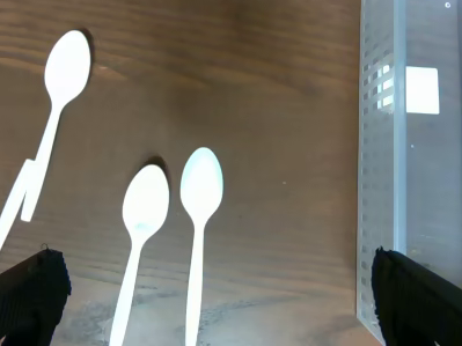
**If air were blown at the white spoon at pixel (67, 64) from the photo's middle outward, which way would the white spoon at pixel (67, 64) be pushed, left or right?**
left

**To grab the white spoon at pixel (67, 64), should the gripper head left or right in the camera's view?**
left

**Gripper shoves the white utensil at pixel (11, 207) sideways, camera view: which way does it go, right or left?**
left

